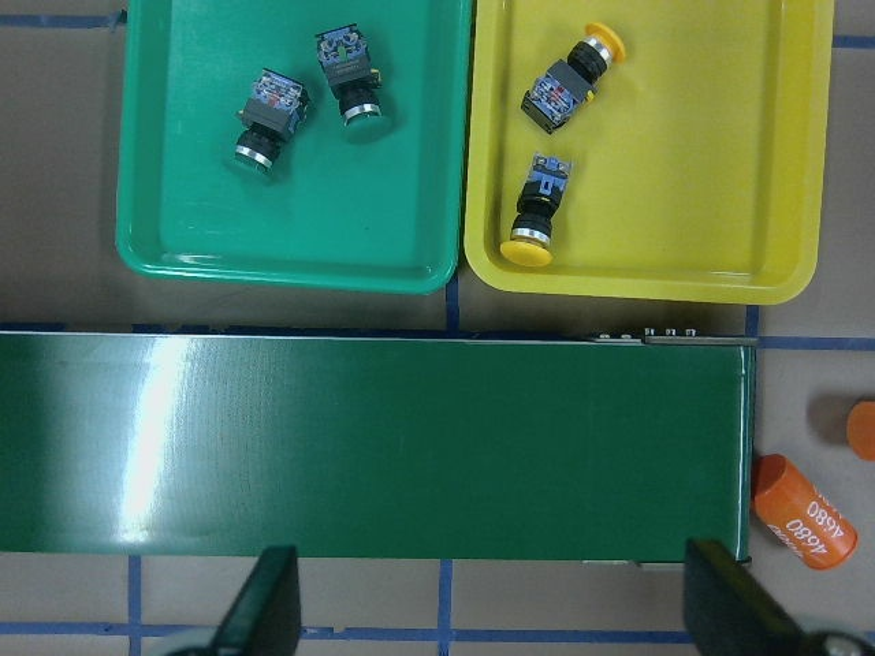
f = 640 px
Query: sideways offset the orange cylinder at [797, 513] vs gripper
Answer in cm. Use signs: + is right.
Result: 25.7
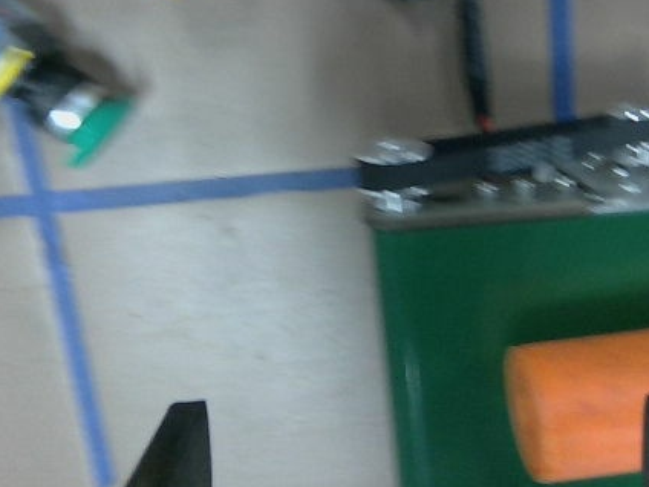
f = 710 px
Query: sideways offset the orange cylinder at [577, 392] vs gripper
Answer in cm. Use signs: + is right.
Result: 6.0
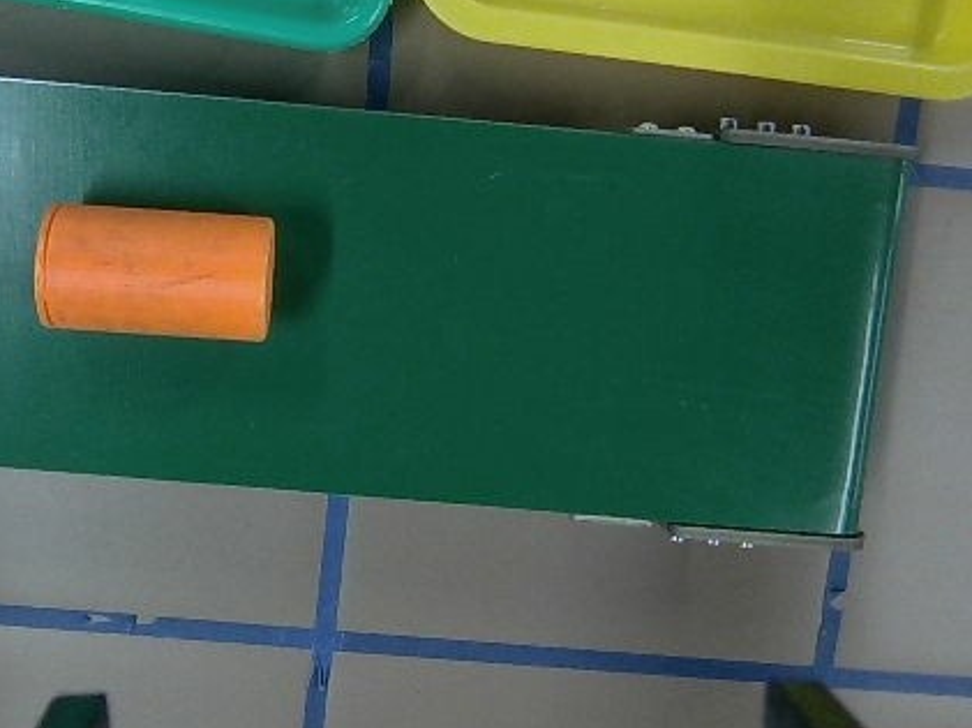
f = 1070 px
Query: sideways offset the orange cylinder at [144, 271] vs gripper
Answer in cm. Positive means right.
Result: -8.6
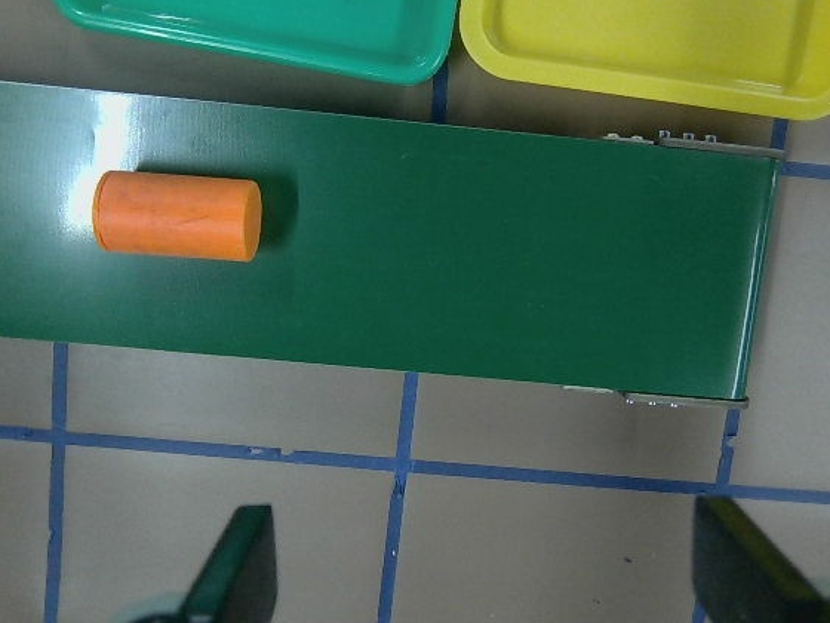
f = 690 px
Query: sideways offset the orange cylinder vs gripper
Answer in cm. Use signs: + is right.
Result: -16.5
